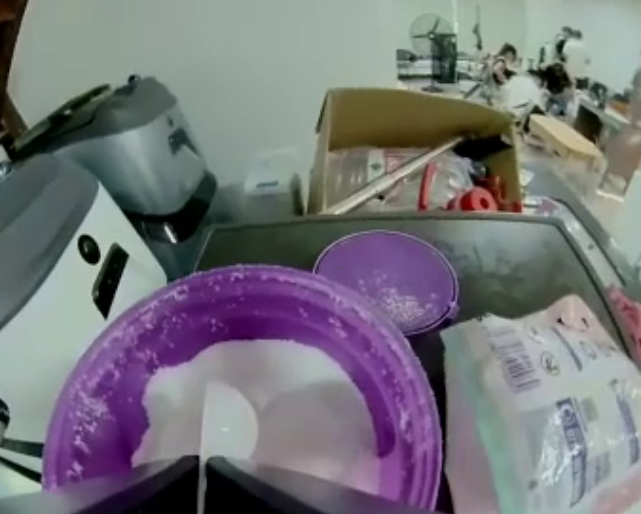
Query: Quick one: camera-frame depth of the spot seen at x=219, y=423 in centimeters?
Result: Approximately 10 centimetres
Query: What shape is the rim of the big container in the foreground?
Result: The rim is round.
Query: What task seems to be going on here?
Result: Scooping white powder or grains
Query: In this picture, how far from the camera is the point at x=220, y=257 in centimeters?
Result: Approximately 41 centimetres
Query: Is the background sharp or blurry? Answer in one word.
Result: Blurry
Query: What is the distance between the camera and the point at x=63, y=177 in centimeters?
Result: Approximately 34 centimetres
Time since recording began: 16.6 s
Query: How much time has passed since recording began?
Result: 16.6 seconds
